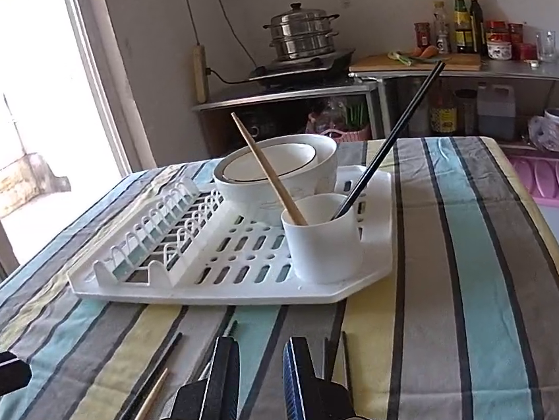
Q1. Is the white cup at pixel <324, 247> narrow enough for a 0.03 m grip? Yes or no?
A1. no

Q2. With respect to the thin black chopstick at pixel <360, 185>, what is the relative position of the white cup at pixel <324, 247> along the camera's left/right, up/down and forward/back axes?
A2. 0.032 m left; 0.054 m down; 0.004 m forward

